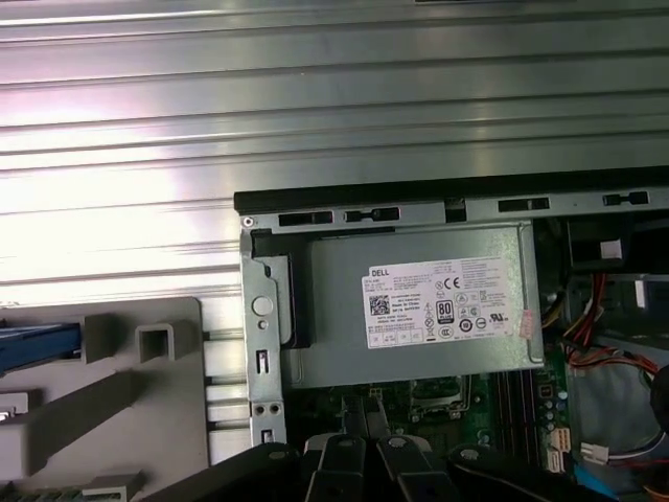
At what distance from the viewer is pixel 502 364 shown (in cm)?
21.7

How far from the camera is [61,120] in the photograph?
37.6 centimetres

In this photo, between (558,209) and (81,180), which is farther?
(81,180)

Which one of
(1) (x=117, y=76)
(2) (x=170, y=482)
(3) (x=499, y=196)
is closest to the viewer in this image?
(3) (x=499, y=196)

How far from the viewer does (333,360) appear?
0.703 ft

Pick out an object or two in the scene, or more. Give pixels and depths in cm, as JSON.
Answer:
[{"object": "disk", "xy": [38, 347], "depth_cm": 28.0}, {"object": "grey fixture", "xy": [116, 409], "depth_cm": 33.3}, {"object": "power supply", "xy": [419, 313], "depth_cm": 21.7}]

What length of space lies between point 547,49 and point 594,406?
0.335m

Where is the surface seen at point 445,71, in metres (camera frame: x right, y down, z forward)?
(0.105, -0.174, 0.387)

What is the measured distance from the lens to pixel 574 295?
13.58 inches

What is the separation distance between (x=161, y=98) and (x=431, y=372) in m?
0.337

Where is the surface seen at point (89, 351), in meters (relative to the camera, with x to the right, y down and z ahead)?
(-0.195, 0.076, 0.326)

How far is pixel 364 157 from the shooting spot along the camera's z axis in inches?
15.01

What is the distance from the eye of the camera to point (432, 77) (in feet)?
1.269

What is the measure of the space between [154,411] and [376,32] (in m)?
0.400

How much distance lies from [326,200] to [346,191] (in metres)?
0.011

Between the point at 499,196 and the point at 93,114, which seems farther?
the point at 93,114

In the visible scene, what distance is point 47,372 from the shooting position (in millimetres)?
355

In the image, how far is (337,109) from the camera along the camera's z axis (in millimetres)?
383
